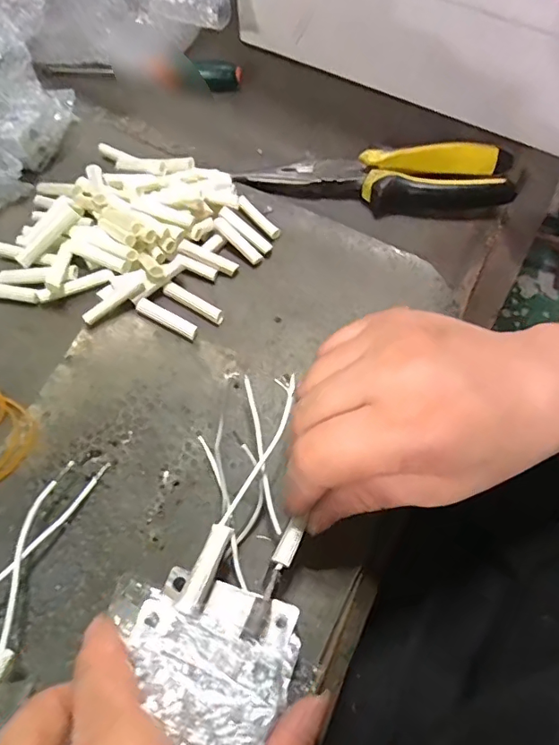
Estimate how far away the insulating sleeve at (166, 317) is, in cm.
28.2
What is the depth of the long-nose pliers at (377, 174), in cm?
33.5
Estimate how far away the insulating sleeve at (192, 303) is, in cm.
28.9
